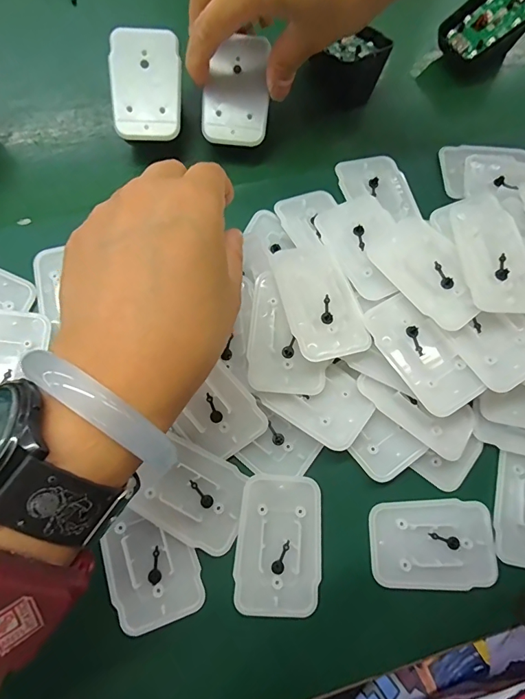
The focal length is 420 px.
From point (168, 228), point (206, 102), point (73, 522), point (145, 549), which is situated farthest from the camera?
point (206, 102)

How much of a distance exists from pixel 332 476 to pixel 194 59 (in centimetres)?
26.0

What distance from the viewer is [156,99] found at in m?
0.274

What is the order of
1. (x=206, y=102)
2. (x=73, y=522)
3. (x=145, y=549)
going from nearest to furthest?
1. (x=73, y=522)
2. (x=145, y=549)
3. (x=206, y=102)

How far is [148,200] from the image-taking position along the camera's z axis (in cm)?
15.8

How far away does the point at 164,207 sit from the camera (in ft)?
0.517

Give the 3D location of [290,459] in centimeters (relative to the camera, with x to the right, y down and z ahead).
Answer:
(1.6, 6.2, 23.7)

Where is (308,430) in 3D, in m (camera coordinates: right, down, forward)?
(0.025, 0.044, 0.230)

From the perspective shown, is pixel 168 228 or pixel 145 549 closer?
pixel 168 228

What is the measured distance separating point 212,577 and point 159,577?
0.028m

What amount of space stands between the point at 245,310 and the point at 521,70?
1.049 ft

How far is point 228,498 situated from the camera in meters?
0.229

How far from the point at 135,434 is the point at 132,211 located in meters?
0.082

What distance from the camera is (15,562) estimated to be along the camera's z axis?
0.409 feet

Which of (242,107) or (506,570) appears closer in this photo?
(506,570)

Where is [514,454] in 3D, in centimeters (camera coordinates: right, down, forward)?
(14.6, 6.1, 24.5)

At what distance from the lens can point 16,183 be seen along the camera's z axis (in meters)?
0.290

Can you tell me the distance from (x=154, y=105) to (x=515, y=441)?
0.304m

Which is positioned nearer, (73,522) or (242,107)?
(73,522)

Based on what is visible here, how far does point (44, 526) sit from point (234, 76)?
28.3cm

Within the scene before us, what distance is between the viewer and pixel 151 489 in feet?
0.723

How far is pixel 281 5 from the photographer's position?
21.7 cm

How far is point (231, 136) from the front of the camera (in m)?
0.281
